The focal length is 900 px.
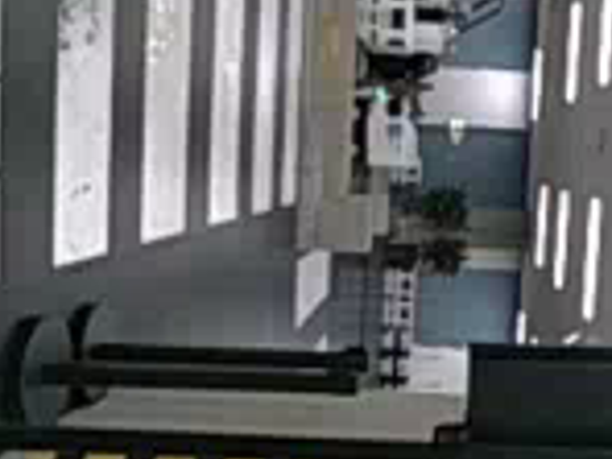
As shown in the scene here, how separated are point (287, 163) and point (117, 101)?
9.756ft

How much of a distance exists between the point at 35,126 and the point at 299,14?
12.747 ft

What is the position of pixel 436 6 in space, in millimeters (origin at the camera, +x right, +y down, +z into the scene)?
(1276, -2172, 8628)

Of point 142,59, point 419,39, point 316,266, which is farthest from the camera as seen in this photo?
point 419,39

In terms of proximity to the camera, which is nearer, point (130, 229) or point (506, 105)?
point (130, 229)

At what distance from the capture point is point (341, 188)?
6828 millimetres

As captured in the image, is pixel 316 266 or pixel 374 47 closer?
pixel 316 266

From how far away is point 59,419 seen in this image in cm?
261.3

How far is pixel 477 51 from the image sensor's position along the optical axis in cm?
1093.7

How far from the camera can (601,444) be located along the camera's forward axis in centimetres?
163.1

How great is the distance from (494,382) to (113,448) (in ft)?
2.386

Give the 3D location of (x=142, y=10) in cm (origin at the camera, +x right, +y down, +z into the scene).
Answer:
(-52.9, -73.7, 316.0)

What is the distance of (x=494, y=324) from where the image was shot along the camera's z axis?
445.38 inches

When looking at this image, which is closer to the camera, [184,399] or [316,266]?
[184,399]

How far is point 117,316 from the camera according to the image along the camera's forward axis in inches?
122.97

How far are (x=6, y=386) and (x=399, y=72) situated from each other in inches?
276.21

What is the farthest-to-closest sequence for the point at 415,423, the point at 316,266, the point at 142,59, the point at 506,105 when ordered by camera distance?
1. the point at 506,105
2. the point at 316,266
3. the point at 142,59
4. the point at 415,423

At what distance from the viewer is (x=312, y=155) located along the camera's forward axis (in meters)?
6.734

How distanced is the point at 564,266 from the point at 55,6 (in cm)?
758.3

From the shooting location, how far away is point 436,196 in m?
11.149

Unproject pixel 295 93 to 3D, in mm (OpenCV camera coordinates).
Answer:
(-44, -902, 6036)

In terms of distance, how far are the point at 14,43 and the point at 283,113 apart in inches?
133.61

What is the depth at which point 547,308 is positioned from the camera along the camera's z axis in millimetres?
10011
